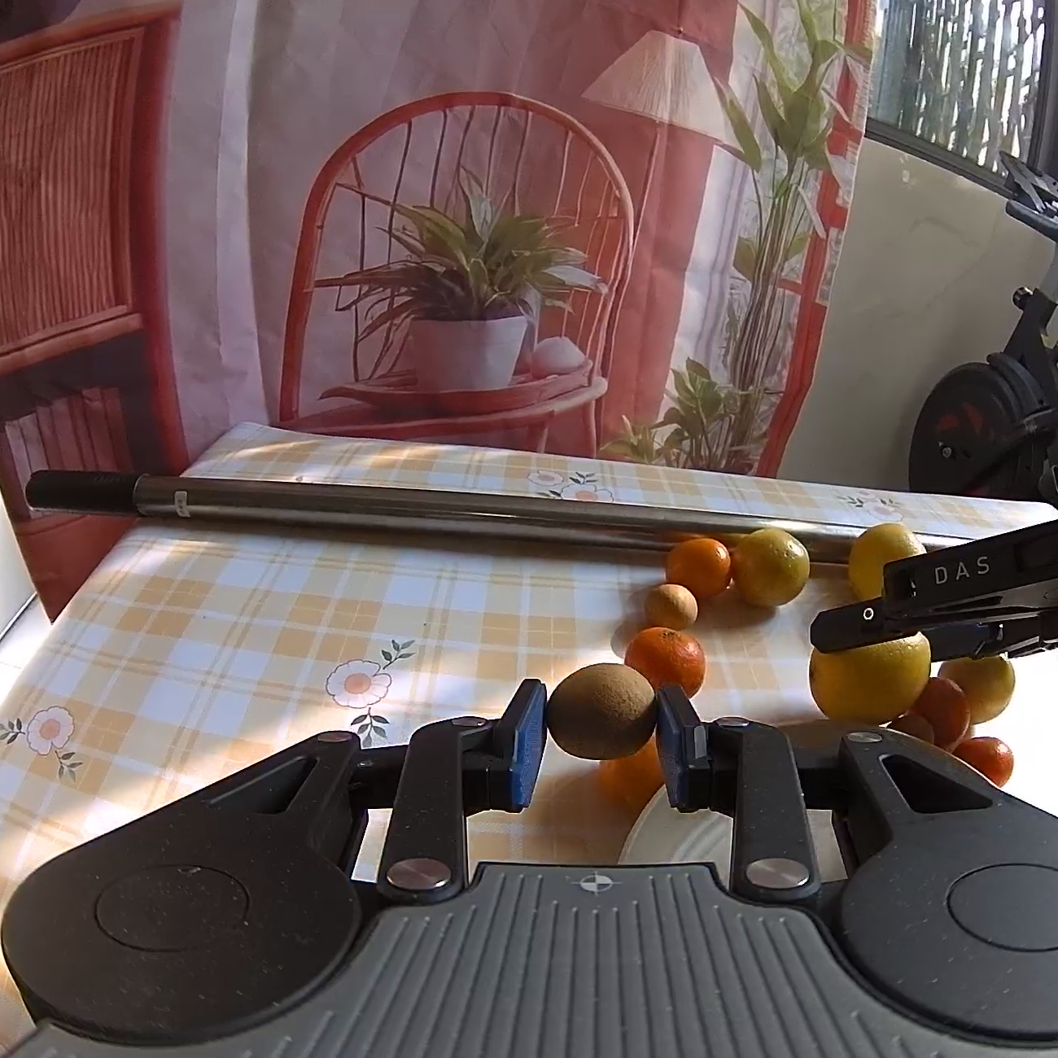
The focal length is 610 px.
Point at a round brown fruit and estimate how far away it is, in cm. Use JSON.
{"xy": [601, 706], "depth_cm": 14.0}
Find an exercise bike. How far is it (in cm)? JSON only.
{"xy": [995, 431], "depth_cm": 110.7}
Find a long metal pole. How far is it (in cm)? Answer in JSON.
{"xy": [493, 516], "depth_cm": 36.5}
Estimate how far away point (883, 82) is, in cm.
109.9
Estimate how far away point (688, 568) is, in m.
0.346
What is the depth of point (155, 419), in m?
0.441
